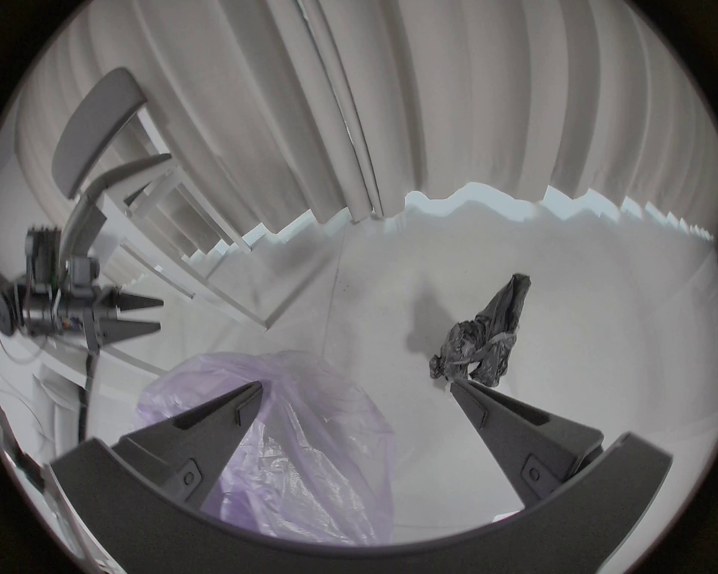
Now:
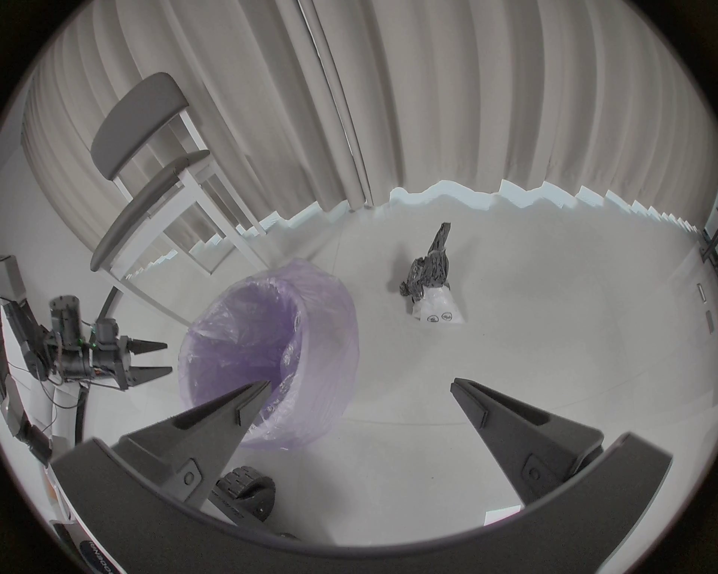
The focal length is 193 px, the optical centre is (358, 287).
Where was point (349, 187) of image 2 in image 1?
[350, 192]
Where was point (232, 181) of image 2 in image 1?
[207, 188]
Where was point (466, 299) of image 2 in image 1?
[515, 364]
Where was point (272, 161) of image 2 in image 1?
[250, 162]
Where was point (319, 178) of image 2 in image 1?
[311, 181]
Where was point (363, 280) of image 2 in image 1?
[371, 330]
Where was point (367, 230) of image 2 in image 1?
[375, 251]
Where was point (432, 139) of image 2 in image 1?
[463, 129]
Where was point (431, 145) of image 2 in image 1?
[462, 137]
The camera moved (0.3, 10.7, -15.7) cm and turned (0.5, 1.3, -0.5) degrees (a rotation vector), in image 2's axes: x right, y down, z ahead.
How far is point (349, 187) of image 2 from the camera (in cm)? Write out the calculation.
Match in image 1: (350, 192)
Lens distortion: too large to triangulate
Depth by eye ≈ 62.2 cm
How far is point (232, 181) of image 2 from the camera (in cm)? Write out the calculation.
Match in image 1: (207, 188)
Lens distortion: too large to triangulate
Depth by eye ≈ 67.1 cm
